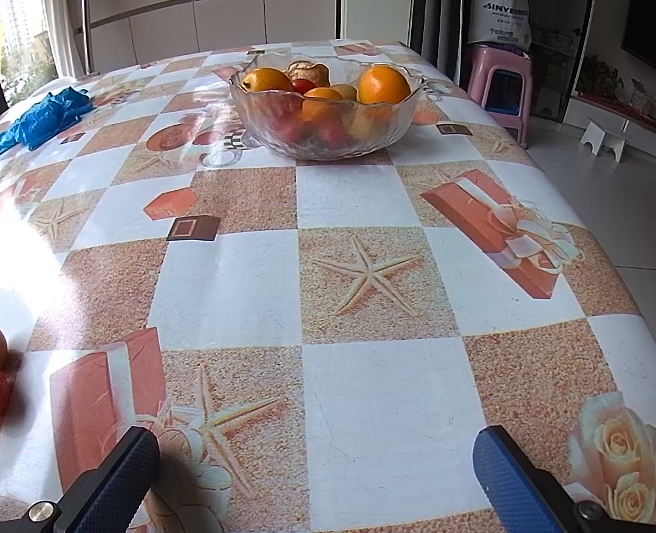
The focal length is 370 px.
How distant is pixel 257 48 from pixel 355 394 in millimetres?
571

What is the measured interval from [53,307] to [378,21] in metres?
1.499

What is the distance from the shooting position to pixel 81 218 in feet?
0.631

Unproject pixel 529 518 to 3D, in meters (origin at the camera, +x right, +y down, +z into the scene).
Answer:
(0.048, 0.055, 0.062)

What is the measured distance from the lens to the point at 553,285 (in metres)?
0.154

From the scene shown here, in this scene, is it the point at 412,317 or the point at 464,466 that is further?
the point at 412,317

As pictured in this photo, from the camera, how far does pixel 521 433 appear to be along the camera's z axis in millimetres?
107

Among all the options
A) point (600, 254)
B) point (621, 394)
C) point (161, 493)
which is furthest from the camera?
point (600, 254)

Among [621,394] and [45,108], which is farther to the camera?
[45,108]

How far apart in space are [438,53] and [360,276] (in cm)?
151.3

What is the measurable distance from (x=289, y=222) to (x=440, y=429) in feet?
0.391

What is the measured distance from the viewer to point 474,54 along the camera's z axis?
4.330 ft

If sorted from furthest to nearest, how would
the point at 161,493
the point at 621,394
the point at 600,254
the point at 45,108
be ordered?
1. the point at 45,108
2. the point at 600,254
3. the point at 621,394
4. the point at 161,493

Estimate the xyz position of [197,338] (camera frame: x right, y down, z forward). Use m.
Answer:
(-0.050, 0.026, 0.134)

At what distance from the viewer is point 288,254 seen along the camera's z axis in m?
0.168

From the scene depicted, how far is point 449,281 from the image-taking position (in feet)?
0.515

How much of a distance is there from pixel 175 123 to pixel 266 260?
0.203 m

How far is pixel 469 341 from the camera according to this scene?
0.135 meters

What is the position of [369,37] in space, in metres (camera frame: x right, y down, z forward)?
(0.166, -0.918, 1.277)

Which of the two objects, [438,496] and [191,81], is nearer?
[438,496]

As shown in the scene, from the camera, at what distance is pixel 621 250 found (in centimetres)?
110.4

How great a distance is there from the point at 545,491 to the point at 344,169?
19.8 centimetres

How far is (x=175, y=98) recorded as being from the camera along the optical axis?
34.4cm
